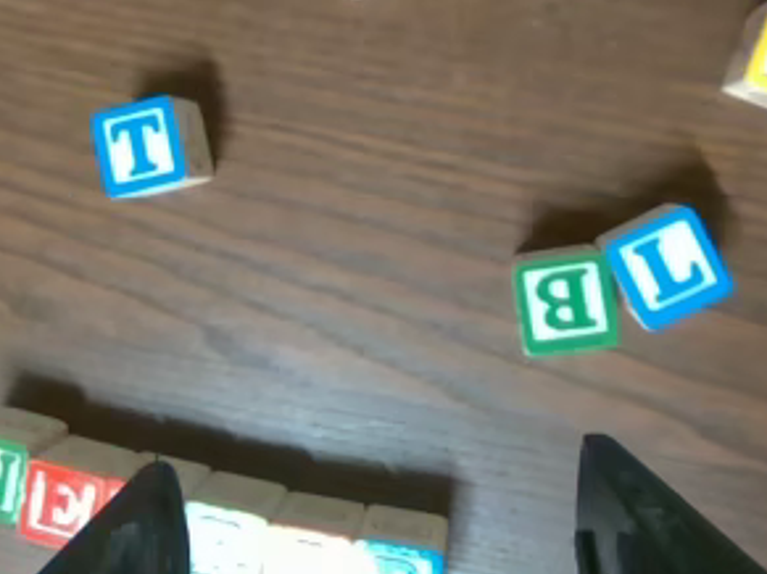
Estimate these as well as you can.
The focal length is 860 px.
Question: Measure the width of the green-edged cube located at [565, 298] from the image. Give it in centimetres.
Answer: 3.0 centimetres.

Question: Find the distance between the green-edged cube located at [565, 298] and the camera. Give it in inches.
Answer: 10.7 inches.

